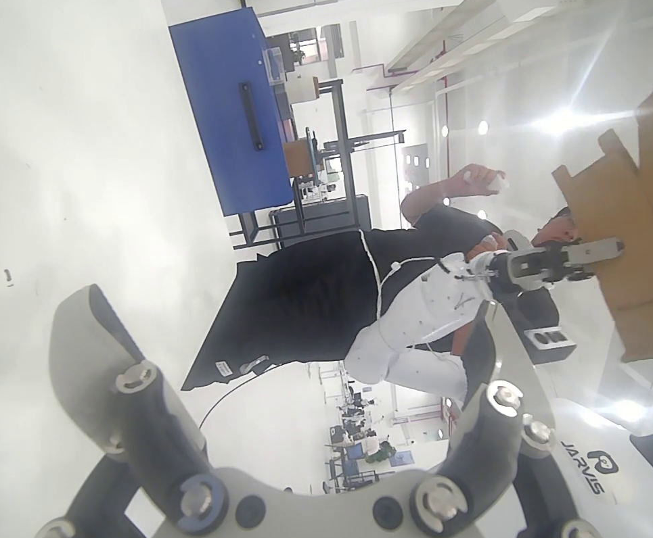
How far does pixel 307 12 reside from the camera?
213.69 inches

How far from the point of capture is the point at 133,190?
37.5 cm

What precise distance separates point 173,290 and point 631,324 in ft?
1.701

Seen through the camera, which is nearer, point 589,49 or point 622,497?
point 622,497

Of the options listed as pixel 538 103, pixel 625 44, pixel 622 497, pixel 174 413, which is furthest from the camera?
pixel 538 103

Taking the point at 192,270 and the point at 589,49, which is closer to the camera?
the point at 192,270

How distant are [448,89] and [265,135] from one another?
7331 millimetres

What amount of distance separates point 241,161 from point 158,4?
11.92 inches

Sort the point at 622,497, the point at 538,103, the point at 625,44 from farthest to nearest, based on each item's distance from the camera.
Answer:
the point at 538,103 > the point at 625,44 > the point at 622,497

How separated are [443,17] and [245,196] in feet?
23.705

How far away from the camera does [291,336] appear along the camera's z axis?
34.38 inches

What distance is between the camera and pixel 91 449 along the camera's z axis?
0.766 feet

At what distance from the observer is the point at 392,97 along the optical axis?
23.093ft

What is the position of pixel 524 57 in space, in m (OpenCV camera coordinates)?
(3.313, -3.562, 5.434)

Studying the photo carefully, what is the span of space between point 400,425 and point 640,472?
6.401 m

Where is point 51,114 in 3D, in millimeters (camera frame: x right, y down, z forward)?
(-236, -133, 268)

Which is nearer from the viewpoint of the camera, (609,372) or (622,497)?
(622,497)

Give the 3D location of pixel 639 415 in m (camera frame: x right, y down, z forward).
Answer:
(4.354, 2.016, 4.137)

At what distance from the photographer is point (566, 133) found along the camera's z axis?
4895 millimetres

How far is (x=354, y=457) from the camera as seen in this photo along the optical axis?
5.664 meters

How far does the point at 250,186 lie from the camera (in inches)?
30.21

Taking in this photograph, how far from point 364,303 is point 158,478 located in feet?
2.550

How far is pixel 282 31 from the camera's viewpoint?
19.089 ft
